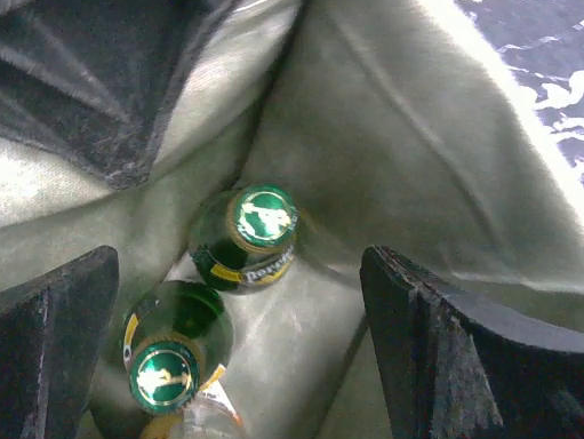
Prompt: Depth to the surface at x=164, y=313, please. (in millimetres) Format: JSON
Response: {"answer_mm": 224}

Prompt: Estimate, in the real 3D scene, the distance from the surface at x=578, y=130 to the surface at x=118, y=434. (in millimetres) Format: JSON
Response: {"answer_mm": 468}

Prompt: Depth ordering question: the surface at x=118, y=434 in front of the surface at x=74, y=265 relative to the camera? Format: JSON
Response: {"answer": false}

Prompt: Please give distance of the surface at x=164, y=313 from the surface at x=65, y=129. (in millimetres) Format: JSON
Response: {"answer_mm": 134}

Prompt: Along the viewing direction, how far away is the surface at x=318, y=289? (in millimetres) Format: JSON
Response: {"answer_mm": 360}

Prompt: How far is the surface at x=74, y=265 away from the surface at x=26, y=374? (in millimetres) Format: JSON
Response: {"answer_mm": 35}

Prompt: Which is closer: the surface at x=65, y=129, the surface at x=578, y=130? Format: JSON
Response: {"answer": "surface at x=65, y=129"}

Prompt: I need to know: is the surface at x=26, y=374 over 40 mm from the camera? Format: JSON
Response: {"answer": true}

